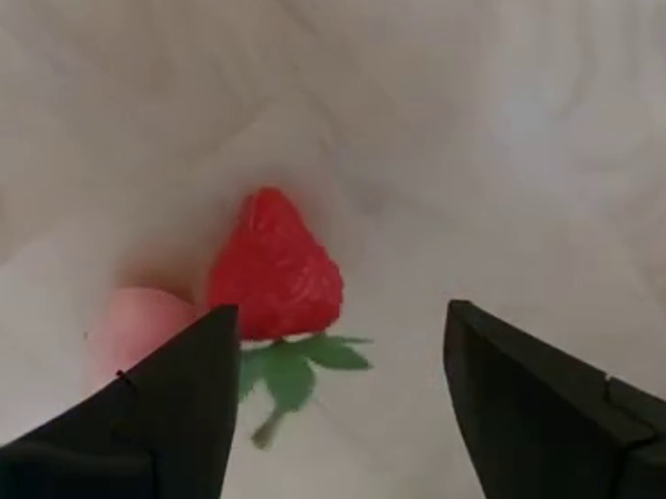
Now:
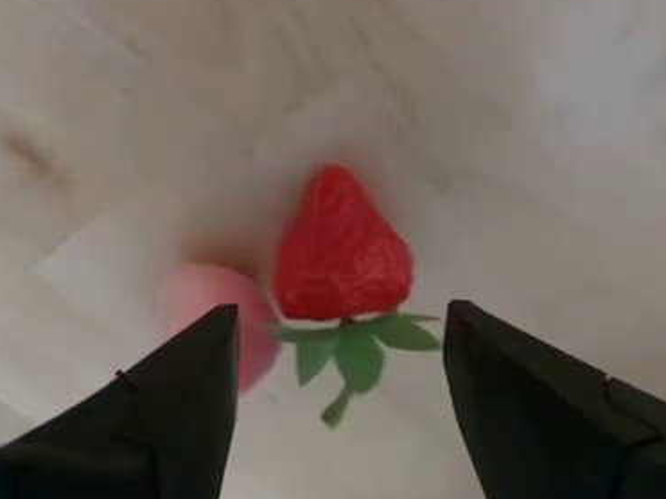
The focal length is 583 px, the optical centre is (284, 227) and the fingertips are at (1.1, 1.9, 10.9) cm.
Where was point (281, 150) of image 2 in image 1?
[212, 170]
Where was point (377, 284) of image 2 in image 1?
[310, 305]
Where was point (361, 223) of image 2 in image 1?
[294, 245]
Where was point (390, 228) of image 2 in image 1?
[322, 250]
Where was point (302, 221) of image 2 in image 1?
[237, 243]
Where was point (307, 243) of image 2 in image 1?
[242, 264]
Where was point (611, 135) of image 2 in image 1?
[527, 162]
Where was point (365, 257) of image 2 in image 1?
[298, 279]
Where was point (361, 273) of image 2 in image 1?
[294, 294]
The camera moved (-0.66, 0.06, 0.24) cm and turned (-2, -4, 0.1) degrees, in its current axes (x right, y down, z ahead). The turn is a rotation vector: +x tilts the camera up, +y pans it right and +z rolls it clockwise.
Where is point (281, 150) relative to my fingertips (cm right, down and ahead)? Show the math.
In image 1: (212, 170)
Lens distortion: small
Without the rotation = (212, 170) rotated by (2, 4, -0.1) degrees = (253, 150)
Disparity in x = 253 - 281 = -28 px
Pixels from centre = 253 - 284 = -31 px
Depth = (focal length * move right - pixels from centre * move ahead) / disparity = (583 * (-0.66) - (-31) * 0.24) / (-28) = (-384.78 - (-7.44)) / (-28) = -377.34 / (-28) = 13.5 cm
Right of the camera = (x - centre x) * depth / focal length = (281 - 284) * 13.5 / 583 = -0.1 cm
Down from the camera = (y - centre y) * depth / focal length = (150 - 227) * 13.5 / 583 = -1.8 cm
From the fingertips = (right, down, depth) - fingertips = (-0.1, -1.8, 13.5) - (1.1, 1.9, 10.9) = (-1.2, -3.7, 2.6) cm
Between the fingers? no
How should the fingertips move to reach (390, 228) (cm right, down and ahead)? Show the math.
In image 1: (322, 250)
Lens distortion: small
Without the rotation = (322, 250) rotated by (2, 4, -0.1) degrees = (363, 230)
Disparity in x = 363 - 390 = -27 px
Pixels from centre = 363 - 284 = 79 px
Depth = (focal length * move right - pixels from centre * move ahead) / disparity = (583 * (-0.66) - 79 * 0.24) / (-27) = (-384.78 - 18.96) / (-27) = -403.74 / (-27) = 15.0 cm
Right of the camera = (x - centre x) * depth / focal length = (390 - 284) * 15.0 / 583 = 2.7 cm
Down from the camera = (y - centre y) * depth / focal length = (228 - 227) * 15.0 / 583 = 0.0 cm
From the fingertips = (right, down, depth) - fingertips = (2.7, 0.0, 15.0) - (1.1, 1.9, 10.9) = (1.6, -1.9, 4.1) cm
Between the fingers? no
